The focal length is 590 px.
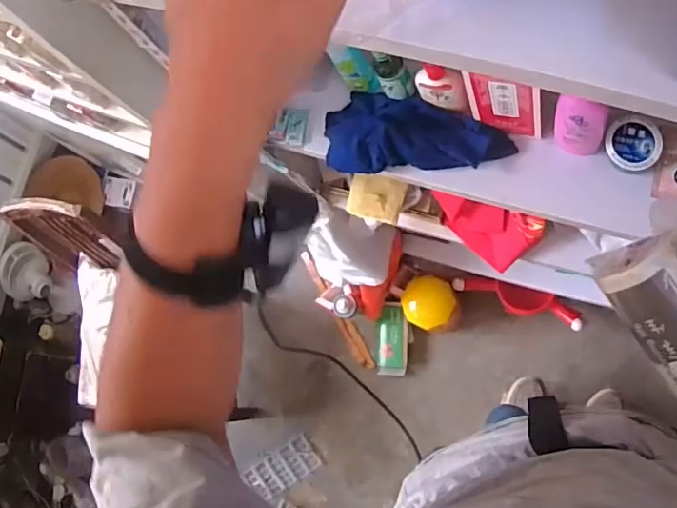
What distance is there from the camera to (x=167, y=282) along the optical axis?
0.308 meters

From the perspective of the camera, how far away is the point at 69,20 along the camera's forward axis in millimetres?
1430

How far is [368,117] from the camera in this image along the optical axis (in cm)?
77.0

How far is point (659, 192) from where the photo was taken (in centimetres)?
65.3

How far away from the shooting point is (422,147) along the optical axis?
0.727 m

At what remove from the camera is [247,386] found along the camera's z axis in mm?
2041

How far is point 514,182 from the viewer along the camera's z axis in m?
0.713

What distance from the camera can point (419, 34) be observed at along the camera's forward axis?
40.4cm
